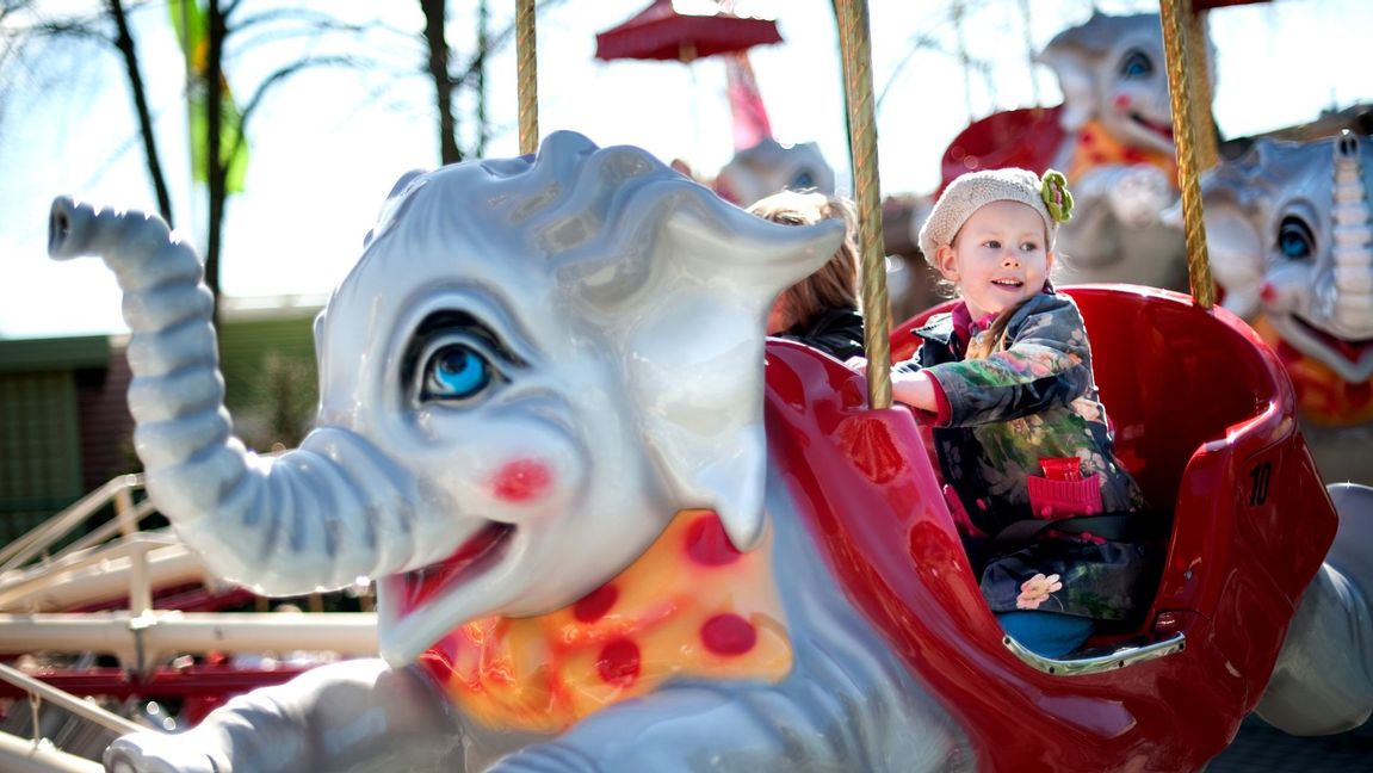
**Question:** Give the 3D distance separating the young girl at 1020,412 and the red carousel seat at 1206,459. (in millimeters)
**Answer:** 339 mm

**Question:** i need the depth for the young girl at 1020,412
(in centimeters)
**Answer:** 293.1 cm

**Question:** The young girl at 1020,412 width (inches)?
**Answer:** 9.0 in

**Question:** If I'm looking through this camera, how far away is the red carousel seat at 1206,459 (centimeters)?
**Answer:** 310.4 cm

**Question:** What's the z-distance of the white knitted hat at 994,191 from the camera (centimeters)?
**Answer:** 309.0 cm

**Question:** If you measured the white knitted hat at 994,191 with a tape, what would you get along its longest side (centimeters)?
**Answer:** 21.4 cm

